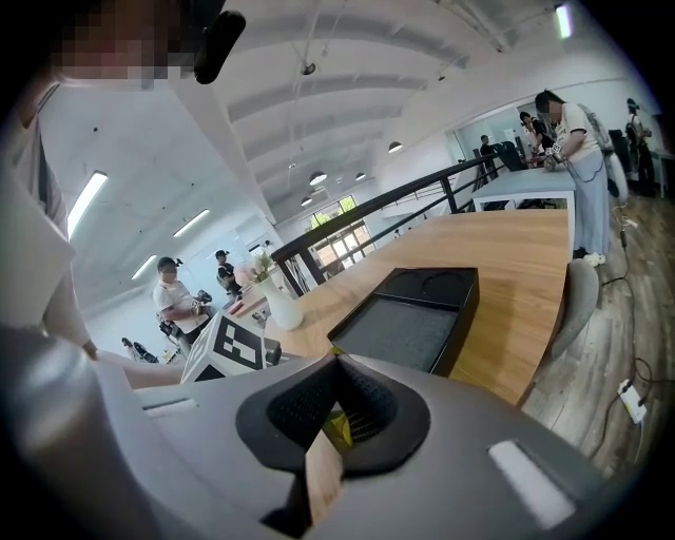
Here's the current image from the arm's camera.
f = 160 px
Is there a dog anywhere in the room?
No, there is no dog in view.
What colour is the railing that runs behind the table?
The railing is black.
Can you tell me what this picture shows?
It is a fisheye view from a gripper over a table in a bright, white-walled room, with an open tray and a vase on the table and several people standing around.
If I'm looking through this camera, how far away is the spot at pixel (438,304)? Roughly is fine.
About 0.23 meters
